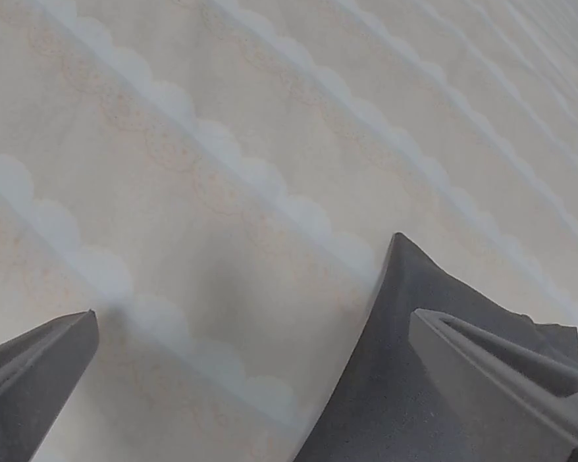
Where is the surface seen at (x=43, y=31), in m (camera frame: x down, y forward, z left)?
(-0.094, 0.124, 0.123)

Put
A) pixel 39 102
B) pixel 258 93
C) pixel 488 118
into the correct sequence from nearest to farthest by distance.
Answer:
1. pixel 39 102
2. pixel 258 93
3. pixel 488 118

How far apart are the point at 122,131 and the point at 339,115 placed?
0.116 metres

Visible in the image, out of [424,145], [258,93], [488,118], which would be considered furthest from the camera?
[488,118]

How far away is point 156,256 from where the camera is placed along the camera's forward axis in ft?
0.444

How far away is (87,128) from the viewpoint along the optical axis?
5.11 inches

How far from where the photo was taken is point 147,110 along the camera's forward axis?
142 mm

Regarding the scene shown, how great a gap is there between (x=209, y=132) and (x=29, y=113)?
0.276 feet

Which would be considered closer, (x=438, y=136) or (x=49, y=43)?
(x=49, y=43)

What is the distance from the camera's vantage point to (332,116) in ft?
0.596

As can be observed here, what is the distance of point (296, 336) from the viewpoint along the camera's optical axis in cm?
15.4

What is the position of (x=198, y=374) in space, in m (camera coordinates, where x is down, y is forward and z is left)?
(0.060, 0.135, 0.035)

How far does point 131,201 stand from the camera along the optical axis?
0.441ft

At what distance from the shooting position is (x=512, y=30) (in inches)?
12.15

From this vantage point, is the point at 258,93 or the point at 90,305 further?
the point at 258,93

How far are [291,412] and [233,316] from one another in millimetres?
51

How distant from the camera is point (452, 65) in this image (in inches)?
9.43

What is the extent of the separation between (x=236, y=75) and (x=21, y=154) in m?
0.112

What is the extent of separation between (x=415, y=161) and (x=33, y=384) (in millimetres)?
207

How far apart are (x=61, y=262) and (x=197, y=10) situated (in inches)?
5.87

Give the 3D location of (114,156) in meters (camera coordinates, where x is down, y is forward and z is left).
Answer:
(-0.030, 0.133, 0.076)

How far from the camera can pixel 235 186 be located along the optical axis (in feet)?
0.504

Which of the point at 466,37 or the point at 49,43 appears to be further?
the point at 466,37
